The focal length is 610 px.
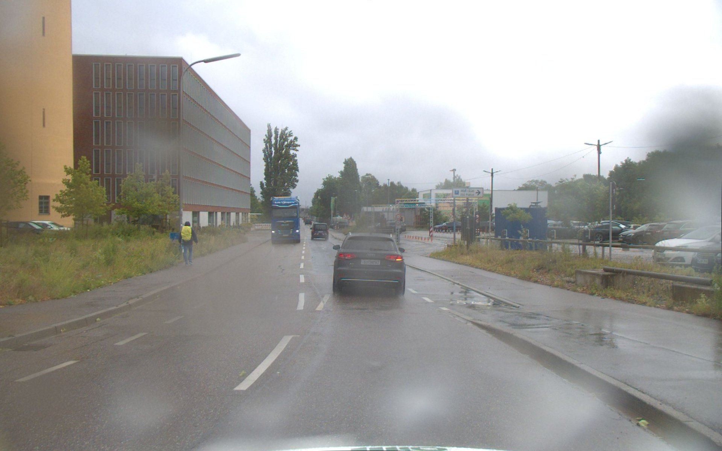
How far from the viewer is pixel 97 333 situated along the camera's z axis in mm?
9073

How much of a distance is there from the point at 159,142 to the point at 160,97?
548 cm

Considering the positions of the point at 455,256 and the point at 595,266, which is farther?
the point at 455,256

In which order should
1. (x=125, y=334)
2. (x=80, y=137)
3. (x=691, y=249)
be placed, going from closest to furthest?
(x=125, y=334), (x=691, y=249), (x=80, y=137)

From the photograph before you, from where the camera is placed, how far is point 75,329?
9393 mm

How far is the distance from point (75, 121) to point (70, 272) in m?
68.1

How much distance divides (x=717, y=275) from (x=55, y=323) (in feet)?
34.2

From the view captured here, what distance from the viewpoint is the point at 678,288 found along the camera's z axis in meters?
11.7

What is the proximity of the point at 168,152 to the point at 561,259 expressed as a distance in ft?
215

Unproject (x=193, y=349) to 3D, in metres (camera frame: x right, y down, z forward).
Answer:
(-2.17, 1.53, 7.62)

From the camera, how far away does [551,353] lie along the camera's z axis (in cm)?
730

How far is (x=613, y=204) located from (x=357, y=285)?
9.94 metres

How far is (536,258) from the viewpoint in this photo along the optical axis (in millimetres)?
21688

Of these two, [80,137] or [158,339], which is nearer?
[158,339]

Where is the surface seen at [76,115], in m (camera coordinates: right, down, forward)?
(-36.04, -12.52, 75.38)

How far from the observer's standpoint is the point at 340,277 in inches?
540

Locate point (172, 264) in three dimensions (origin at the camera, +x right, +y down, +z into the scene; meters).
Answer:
(-7.76, 1.64, 24.26)

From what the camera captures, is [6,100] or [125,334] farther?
[6,100]

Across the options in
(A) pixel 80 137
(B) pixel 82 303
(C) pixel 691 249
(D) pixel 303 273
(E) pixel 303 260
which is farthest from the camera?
(A) pixel 80 137

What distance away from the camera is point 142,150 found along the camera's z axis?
7596 cm

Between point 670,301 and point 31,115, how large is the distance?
64470 millimetres

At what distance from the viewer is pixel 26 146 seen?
60.9m

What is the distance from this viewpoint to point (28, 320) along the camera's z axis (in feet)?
31.8
